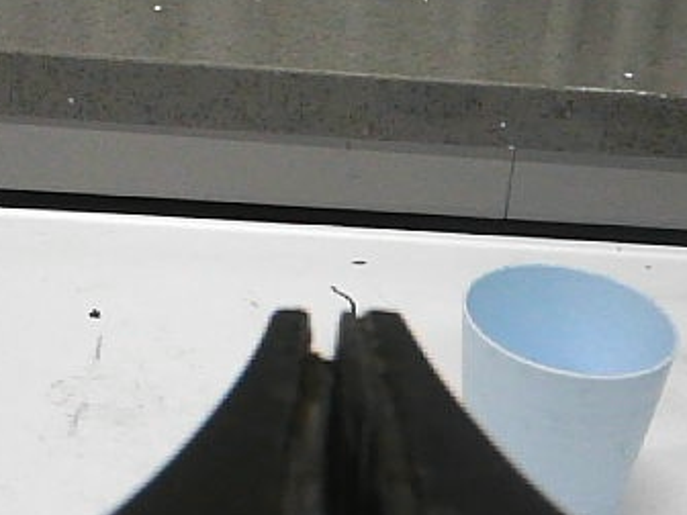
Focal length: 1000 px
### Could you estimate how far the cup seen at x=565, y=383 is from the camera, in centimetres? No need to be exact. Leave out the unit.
34

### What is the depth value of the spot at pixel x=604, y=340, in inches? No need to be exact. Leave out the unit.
16

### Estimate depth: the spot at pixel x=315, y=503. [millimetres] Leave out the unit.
86

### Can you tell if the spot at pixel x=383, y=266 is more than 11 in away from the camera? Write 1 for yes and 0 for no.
1

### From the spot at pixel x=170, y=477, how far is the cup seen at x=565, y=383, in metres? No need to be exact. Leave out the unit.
0.27

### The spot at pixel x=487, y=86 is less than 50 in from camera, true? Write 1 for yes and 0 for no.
1

